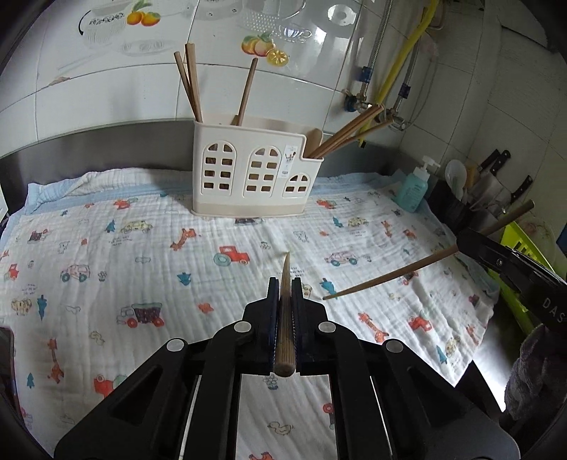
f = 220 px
- What is the depth value of pixel (x=148, y=256)? I need it in cm. Format: JSON
- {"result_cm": 22.9}
- Tell me how far into the scene pixel (x=422, y=182) sits, measured from the camera. I need it in cm. Format: JSON
- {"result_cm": 48.6}
- What's the depth of pixel (x=218, y=202) in this frame? I need it in cm. Format: JSON
- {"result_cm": 31.1}
- How far into the scene is pixel (x=411, y=342), counting from the camera? I need it in cm. Format: JSON
- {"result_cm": 22.2}
- How far is pixel (x=233, y=311) away from pixel (x=411, y=342)? I need it in cm. Format: JSON
- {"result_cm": 22.8}
- Can you tell how far pixel (x=330, y=402) is from the camera? I need it in cm. Format: JSON
- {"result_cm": 15.4}
- Report the depth value at pixel (x=327, y=337). I need it in cm. Format: JSON
- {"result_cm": 7.2}
